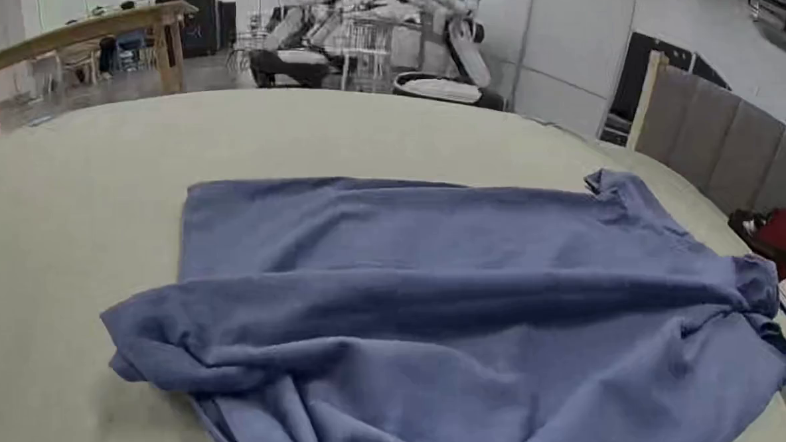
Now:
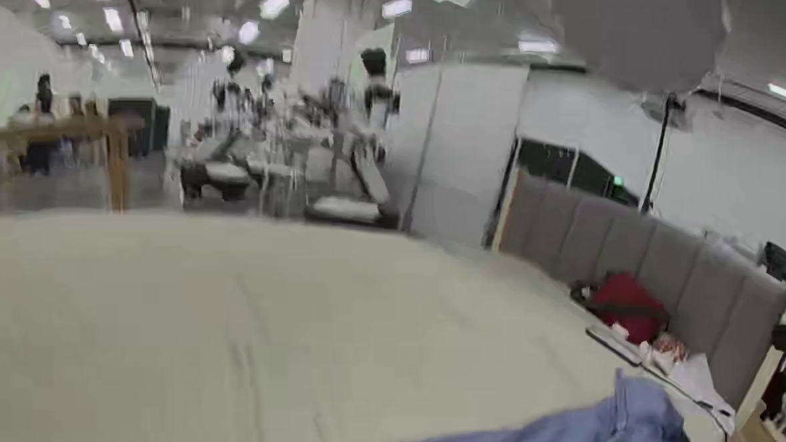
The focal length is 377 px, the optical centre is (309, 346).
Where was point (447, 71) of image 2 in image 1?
out of view
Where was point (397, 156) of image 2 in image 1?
[494, 40]
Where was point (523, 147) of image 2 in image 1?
[635, 41]
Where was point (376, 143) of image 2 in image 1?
[472, 20]
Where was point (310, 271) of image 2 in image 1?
[422, 148]
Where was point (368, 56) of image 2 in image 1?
out of view
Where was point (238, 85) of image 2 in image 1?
out of view
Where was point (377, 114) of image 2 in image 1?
out of view
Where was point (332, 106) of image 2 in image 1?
out of view
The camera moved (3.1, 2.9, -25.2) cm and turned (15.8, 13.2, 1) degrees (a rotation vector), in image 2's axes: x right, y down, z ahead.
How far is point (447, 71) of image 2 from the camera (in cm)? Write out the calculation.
Match in image 1: out of view, so can't triangulate
Depth ≈ 277.1 cm
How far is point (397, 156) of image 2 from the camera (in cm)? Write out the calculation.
Match in image 1: (494, 40)
Lens distortion: too large to triangulate
Depth ≈ 364.7 cm
